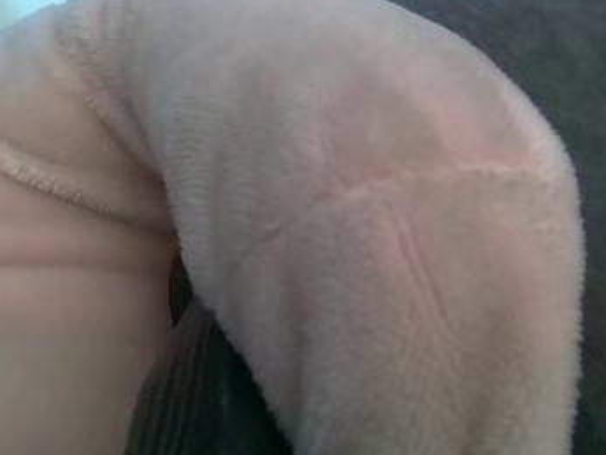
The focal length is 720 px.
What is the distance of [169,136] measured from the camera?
75mm

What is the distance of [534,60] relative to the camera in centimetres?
26.6

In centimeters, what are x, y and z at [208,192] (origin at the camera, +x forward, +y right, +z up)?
(6.7, -0.9, 0.4)

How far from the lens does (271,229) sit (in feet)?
0.199

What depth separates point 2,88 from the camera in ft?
0.345

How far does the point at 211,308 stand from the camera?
0.065 metres

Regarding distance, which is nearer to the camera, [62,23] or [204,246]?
[204,246]

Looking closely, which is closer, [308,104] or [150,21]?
[308,104]

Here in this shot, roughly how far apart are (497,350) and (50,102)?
0.076 meters

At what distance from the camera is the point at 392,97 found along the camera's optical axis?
0.061 meters

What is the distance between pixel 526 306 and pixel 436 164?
13mm

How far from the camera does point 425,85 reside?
0.205 feet

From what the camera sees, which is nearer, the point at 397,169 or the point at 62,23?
the point at 397,169

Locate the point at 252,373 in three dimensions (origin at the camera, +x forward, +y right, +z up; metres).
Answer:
(0.061, -0.004, -0.012)

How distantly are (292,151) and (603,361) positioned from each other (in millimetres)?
196

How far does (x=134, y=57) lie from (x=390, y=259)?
0.053 metres

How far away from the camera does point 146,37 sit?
9.0 cm

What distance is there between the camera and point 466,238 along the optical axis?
0.185ft

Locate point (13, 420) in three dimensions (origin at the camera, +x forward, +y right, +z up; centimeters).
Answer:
(9.1, -3.7, -2.5)

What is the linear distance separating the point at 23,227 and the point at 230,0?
0.161 feet

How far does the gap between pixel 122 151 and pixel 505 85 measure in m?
0.057
